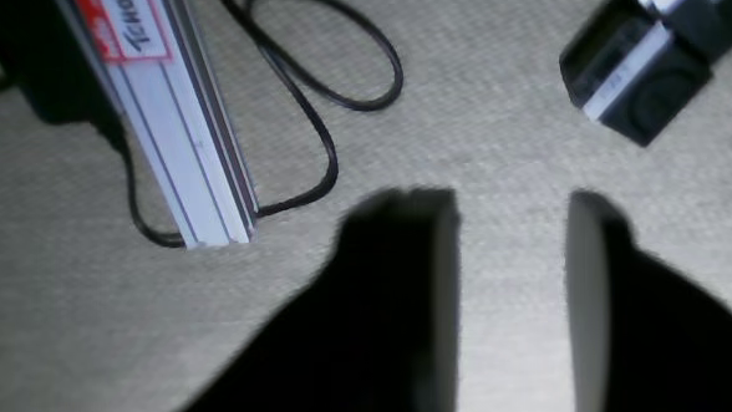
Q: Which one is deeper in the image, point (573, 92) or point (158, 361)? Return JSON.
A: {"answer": "point (158, 361)"}
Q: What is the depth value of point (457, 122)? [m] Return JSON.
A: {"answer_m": 0.717}
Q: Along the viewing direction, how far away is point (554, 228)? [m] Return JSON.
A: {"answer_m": 0.789}
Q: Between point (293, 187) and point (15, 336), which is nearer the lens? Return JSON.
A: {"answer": "point (293, 187)"}
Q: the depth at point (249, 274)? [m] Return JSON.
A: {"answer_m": 0.902}
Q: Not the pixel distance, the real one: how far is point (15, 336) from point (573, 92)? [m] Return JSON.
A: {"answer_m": 0.786}
